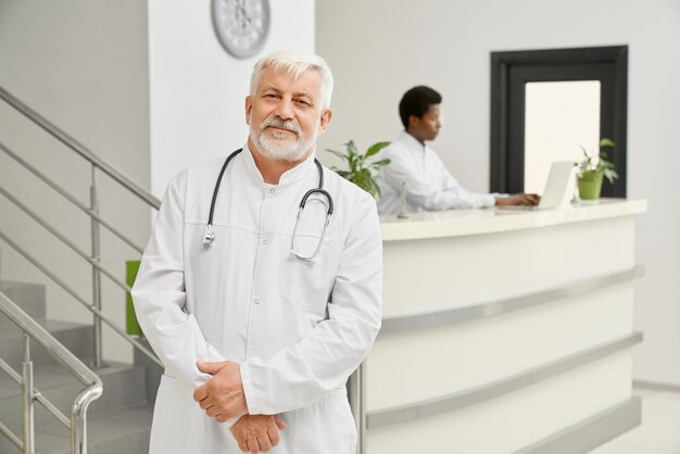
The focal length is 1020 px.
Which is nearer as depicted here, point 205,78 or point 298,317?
point 298,317

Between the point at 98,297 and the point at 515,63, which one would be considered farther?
the point at 515,63

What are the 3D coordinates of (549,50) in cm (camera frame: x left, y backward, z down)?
(-141, -691, -119)

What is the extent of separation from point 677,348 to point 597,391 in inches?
63.7

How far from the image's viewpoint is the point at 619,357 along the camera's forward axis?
18.2ft

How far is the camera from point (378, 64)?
7520 mm

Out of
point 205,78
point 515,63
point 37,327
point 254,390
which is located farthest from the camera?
point 515,63

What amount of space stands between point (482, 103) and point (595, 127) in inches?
31.1

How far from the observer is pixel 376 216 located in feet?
8.09

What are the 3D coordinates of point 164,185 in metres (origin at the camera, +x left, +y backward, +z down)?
(0.79, -4.63, -0.19)

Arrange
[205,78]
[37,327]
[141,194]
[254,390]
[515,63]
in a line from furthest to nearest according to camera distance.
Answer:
[515,63], [205,78], [141,194], [37,327], [254,390]

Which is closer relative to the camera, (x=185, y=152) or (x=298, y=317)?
(x=298, y=317)

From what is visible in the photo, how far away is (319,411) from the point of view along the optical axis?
238 centimetres

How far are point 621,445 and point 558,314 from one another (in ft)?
2.97

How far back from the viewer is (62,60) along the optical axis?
16.2 ft

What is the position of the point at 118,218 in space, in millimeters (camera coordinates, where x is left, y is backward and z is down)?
(1029, -4762, -38)

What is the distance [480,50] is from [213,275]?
5109 millimetres

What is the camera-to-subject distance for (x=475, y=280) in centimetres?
419

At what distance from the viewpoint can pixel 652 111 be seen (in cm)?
661

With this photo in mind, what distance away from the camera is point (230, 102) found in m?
5.00

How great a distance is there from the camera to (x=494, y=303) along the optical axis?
14.0 feet

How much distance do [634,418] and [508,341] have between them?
1.62 metres

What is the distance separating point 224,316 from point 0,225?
324 centimetres
